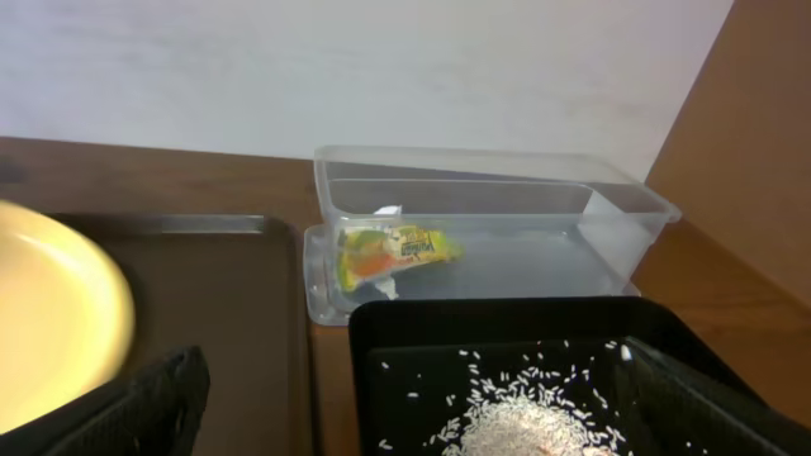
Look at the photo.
**Question:** Where does the black tray at 209,267 sit, left or right, with respect to the gripper?
**Answer:** left

**Question:** What is the lateral distance, with direction, from the gripper tips to the yellow plate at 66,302? No need to be exact. Write numbers in words.
**Answer:** twenty-five centimetres to the left

**Question:** how far forward must the claw go to be level with the black tray at 209,267
No need to be exact. Write numbers in words.
**Answer:** twenty-four centimetres

**Question:** How far away along the pointing direction is the yellow plate from the gripper fingertips? No need to be exact. Write numbers in words.
**Answer:** eighteen centimetres

